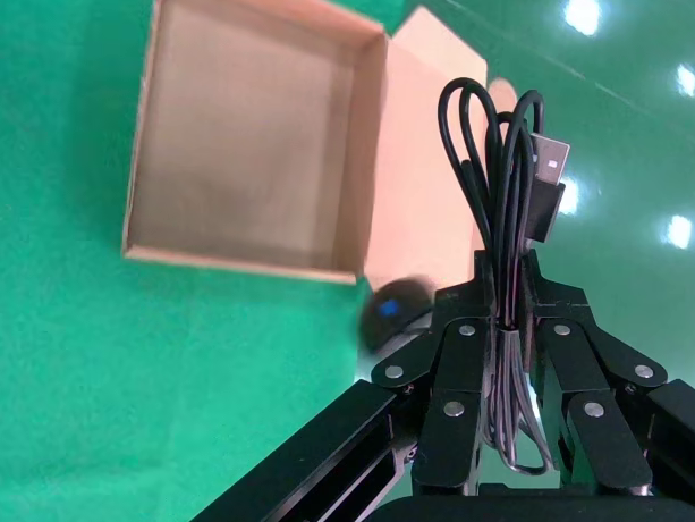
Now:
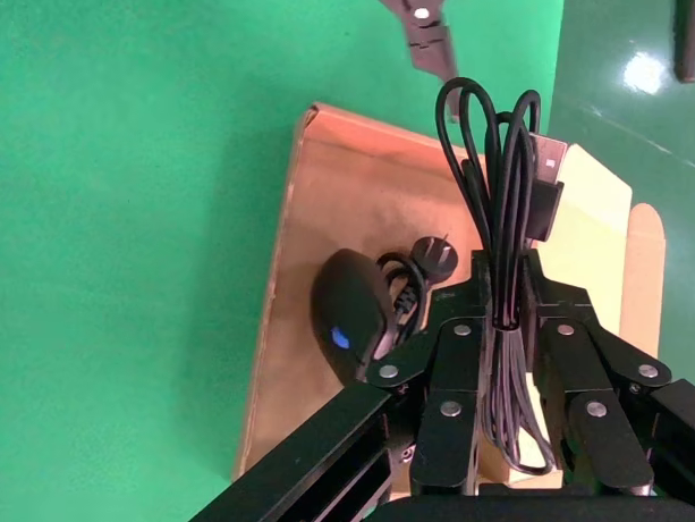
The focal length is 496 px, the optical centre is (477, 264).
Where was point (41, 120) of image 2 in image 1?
out of view
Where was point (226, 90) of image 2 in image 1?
out of view
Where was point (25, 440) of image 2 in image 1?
out of view
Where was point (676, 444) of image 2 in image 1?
on the gripper
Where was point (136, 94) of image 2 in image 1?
out of view
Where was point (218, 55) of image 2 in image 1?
out of view
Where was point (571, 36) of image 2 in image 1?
out of view
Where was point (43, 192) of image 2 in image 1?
out of view
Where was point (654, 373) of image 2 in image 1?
on the gripper
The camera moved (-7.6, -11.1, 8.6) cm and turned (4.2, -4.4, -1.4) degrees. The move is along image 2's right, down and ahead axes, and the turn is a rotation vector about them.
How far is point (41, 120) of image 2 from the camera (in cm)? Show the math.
Match in image 1: out of view, so can't triangulate
Depth by eye ≈ 26.4 cm
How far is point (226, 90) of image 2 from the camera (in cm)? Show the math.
Match in image 1: out of view, so can't triangulate
Depth by eye ≈ 31.3 cm
